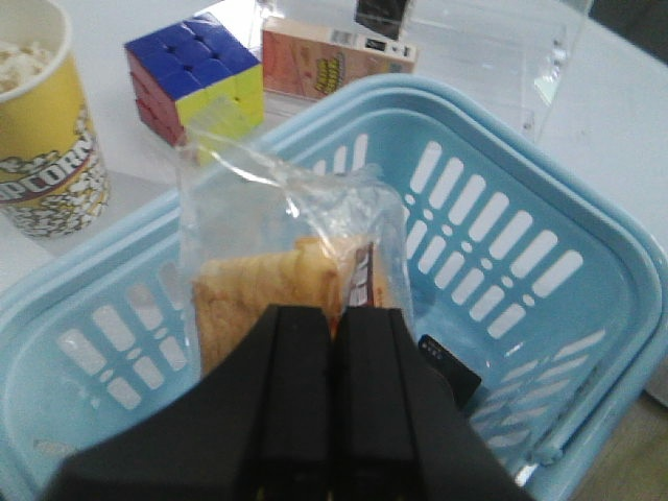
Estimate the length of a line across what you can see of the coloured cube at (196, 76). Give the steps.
Physical size ≈ 12.4 cm
Opposite edges: (135, 91), (259, 62)
Apparent size = sqrt((259 - 135)^2 + (91 - 62)^2) = 127 px
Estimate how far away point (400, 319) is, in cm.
10.9
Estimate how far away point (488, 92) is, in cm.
59.6
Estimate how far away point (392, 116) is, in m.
0.34
